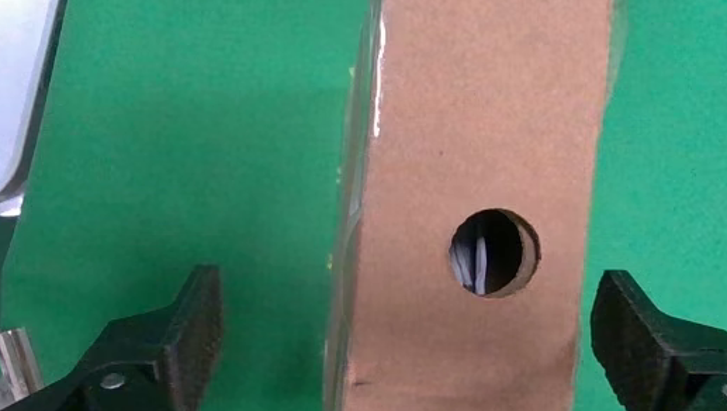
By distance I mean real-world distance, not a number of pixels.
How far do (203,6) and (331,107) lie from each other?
10.8 cm

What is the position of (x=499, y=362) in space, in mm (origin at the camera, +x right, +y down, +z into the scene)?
(29, 33, 128)

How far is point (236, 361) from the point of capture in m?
0.40

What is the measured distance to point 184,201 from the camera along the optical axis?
40.5 centimetres

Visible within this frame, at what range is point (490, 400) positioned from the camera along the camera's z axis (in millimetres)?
127

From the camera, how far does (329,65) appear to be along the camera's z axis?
407 millimetres

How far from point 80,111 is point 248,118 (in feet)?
0.37

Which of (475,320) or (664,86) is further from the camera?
(664,86)

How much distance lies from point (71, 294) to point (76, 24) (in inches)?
7.05

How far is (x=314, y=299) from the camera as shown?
39.7cm

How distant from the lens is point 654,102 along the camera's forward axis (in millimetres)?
396

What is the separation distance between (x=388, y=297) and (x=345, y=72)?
0.974 ft

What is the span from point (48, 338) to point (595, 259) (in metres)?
0.36

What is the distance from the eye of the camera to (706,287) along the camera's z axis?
386mm

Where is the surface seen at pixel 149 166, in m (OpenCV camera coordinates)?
(-0.140, -0.025, 0.408)

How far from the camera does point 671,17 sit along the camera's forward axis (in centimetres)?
39.9

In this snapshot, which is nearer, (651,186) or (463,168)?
(463,168)

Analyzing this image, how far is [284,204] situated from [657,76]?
25.4 centimetres

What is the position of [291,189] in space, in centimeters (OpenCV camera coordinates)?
(-4.7, -1.0, 40.3)

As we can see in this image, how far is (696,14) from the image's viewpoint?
0.40 metres

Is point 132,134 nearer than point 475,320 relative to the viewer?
No
